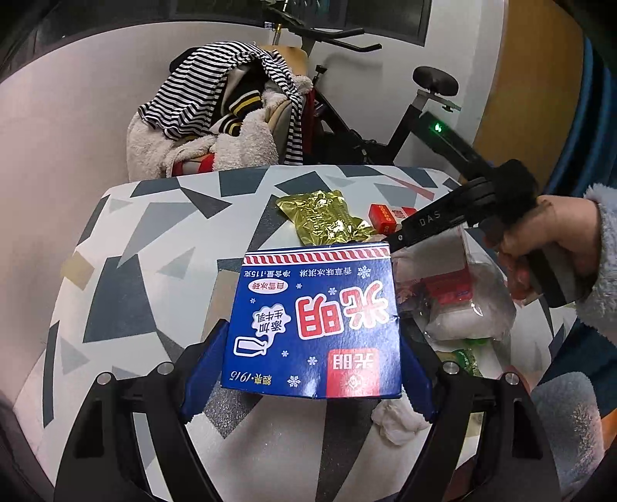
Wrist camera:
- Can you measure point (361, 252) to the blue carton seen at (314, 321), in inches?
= 1.7
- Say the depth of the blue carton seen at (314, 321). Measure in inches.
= 4.2
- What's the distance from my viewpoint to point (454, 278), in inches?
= 8.8
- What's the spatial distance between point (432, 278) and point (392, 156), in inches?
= 36.1
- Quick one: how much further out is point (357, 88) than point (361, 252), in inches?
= 36.2
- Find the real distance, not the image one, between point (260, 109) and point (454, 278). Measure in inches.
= 24.1
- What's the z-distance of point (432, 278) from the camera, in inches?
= 9.6
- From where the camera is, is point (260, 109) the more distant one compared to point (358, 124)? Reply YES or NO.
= NO
